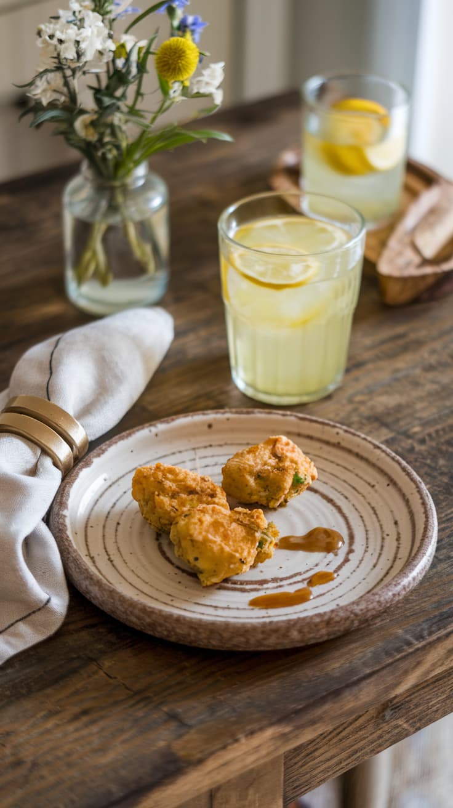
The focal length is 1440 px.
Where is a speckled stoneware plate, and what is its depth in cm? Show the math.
Location: (224, 606)
Endpoints: (53, 533), (434, 533)
Span in the image = 434 - 53 = 381 px
Real span: about 21.7 cm
Depth = focal length * real span / span in the image = 1440 * 21.7 / 381 = 82.0 cm
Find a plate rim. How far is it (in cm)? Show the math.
Location: (227, 627)
Endpoints: (62, 559), (427, 569)
Span in the image = sqrt((427 - 62)^2 + (569 - 559)^2) = 365 px
Real span: about 19.3 cm
Depth = focal length * real span / span in the image = 1440 * 19.3 / 365 = 76.1 cm
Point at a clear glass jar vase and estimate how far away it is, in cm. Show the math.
Location: (114, 240)
Endpoints: (111, 313), (118, 180)
Span in the image = sqrt((118 - 111)^2 + (313 - 180)^2) = 133 px
Real span: about 9.5 cm
Depth = focal length * real span / span in the image = 1440 * 9.5 / 133 = 102.9 cm
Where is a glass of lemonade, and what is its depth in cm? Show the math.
Location: (290, 292)
Endpoints: (285, 403), (293, 191)
Span in the image = sqrt((293 - 285)^2 + (403 - 191)^2) = 212 px
Real span: about 14.0 cm
Depth = focal length * real span / span in the image = 1440 * 14.0 / 212 = 95.1 cm
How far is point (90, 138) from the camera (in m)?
0.965
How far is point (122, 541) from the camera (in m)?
0.824
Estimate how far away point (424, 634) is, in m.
0.777
